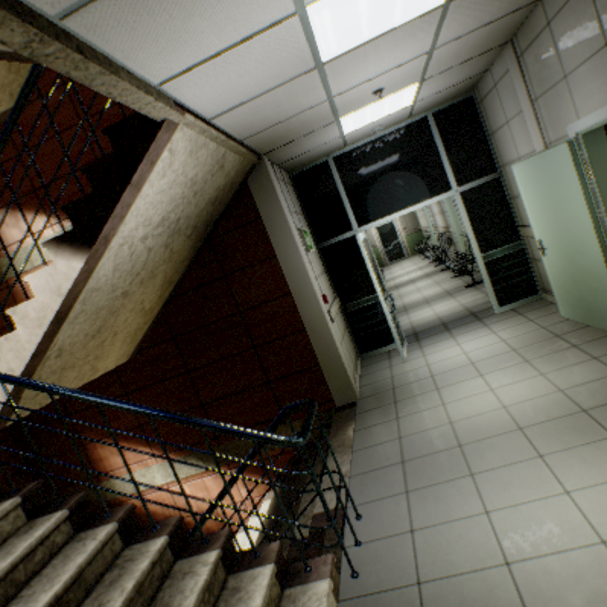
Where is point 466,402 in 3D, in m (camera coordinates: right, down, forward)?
(1.64, 1.01, 4.96)

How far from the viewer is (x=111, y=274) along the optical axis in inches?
165

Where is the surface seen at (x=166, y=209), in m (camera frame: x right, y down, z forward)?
(-1.23, -0.84, 4.36)

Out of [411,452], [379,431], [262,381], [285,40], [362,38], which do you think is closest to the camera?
[285,40]

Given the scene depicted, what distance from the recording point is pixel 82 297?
3.97 m

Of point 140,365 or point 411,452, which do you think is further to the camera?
point 140,365

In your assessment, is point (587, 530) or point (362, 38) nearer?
point (587, 530)

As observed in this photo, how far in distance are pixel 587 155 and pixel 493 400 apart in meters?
2.46

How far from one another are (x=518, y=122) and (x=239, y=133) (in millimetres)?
3560

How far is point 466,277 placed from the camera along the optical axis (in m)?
12.1

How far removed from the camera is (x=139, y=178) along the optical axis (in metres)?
3.55

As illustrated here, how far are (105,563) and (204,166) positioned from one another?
330 centimetres

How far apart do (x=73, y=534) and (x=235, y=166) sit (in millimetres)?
3797

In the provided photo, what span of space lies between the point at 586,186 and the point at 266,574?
4476 mm

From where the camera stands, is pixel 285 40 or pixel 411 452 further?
pixel 411 452

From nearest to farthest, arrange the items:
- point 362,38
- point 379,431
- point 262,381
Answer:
point 362,38, point 379,431, point 262,381

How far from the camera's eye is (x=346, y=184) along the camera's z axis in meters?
7.84

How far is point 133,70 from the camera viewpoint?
2.77 meters

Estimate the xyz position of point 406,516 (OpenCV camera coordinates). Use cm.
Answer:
(73, 152, 344)

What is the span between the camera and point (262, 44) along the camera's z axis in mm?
3094

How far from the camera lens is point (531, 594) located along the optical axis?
243 centimetres

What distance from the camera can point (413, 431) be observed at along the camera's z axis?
4.76m

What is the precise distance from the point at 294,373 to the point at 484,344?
2.55 m
